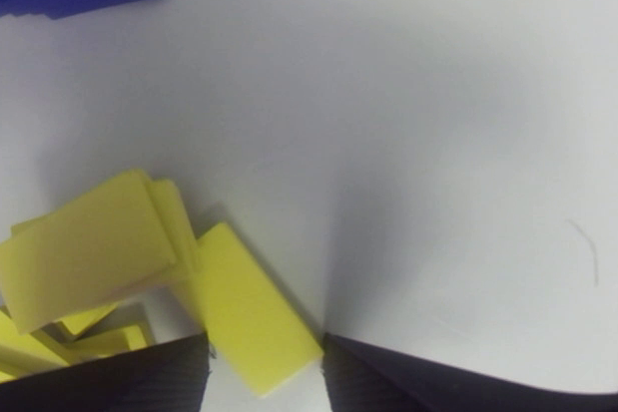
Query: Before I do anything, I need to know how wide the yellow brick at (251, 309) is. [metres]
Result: Somewhere near 0.022 metres.
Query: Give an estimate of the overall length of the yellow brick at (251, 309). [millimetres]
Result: Roughly 40 millimetres at its longest.
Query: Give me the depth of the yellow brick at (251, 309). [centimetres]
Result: About 11.1 centimetres.
